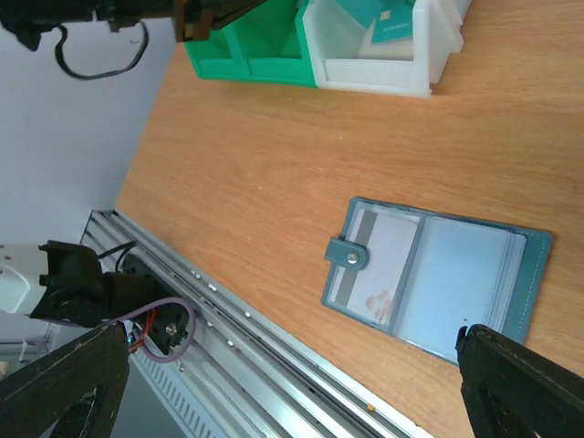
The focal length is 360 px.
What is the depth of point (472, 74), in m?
0.292
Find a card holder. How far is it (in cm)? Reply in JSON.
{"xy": [416, 274], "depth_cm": 27.3}
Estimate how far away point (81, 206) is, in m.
0.707
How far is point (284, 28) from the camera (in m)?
0.447
